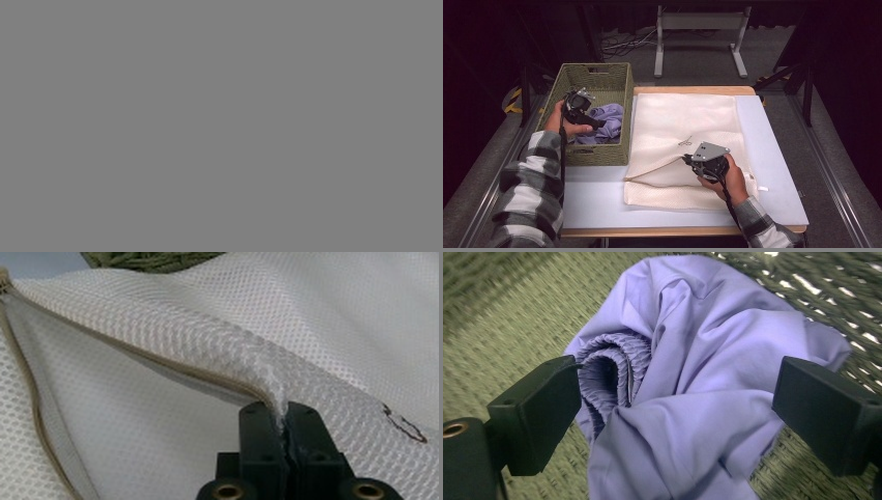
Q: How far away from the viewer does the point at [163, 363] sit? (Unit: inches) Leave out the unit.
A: 6.4
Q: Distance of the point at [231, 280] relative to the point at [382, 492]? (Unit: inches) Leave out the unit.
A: 9.5
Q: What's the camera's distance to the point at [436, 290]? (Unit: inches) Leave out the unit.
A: 13.6
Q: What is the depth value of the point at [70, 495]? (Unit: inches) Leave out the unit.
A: 6.7
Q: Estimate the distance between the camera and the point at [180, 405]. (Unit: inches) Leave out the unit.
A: 7.5
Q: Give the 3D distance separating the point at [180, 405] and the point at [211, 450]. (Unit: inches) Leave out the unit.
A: 1.1
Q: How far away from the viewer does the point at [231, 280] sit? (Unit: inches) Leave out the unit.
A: 11.3
